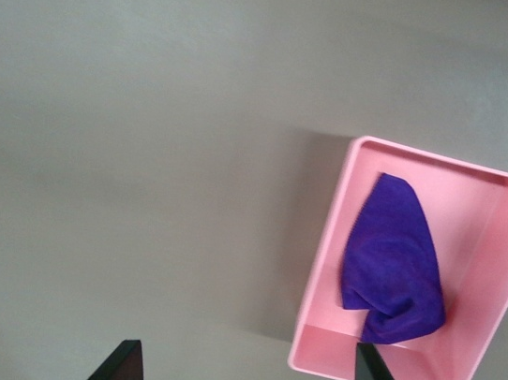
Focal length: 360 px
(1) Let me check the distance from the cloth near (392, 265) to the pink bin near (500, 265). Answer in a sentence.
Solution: The distance from the cloth to the pink bin is 13.5 centimetres.
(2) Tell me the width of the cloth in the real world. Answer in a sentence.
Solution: To fit around the cloth, the fingers should spread 13.2 centimetres.
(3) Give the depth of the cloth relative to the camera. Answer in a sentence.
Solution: The camera sees the cloth at a depth of 50.9 centimetres.
